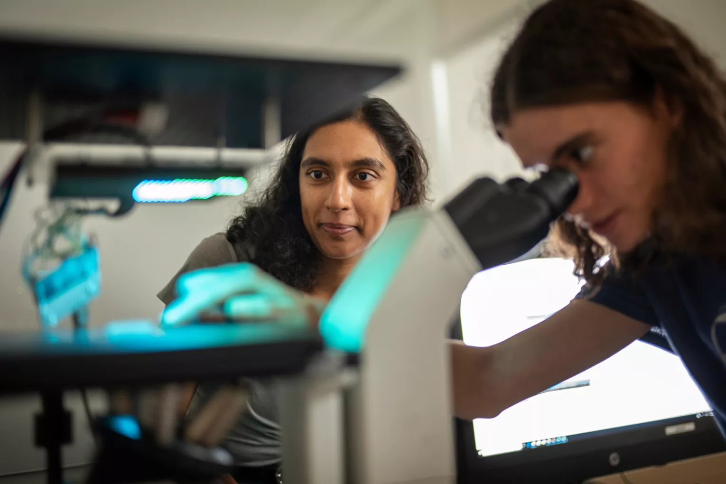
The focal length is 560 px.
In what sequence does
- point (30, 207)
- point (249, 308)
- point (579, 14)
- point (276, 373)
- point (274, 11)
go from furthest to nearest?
point (274, 11), point (30, 207), point (579, 14), point (249, 308), point (276, 373)

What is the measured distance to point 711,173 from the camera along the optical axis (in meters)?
0.68

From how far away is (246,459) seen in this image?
0.87 meters

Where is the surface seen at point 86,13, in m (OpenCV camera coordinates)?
(-0.88, -0.72, 1.79)

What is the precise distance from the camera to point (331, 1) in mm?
2055

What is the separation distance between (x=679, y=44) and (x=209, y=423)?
70cm

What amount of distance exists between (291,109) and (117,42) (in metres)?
0.20

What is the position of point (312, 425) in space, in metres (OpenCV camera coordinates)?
(-0.04, 0.14, 0.44)

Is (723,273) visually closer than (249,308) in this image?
No

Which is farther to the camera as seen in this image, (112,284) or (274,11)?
(274,11)

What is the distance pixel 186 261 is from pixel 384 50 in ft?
4.66

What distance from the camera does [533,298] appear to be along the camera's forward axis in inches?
37.0

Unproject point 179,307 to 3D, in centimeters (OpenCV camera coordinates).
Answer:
(-17, 6, 53)

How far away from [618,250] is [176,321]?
618 mm

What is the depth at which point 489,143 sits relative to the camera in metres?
2.05

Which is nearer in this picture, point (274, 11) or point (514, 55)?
point (514, 55)

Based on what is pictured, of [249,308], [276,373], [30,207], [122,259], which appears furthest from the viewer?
[122,259]

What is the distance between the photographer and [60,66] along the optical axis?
431mm

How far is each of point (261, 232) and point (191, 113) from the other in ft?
1.59

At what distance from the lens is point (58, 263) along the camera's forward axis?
607 mm

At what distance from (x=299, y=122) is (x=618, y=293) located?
0.55 m

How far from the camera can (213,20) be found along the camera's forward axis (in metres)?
1.93

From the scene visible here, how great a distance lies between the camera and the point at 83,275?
0.54m
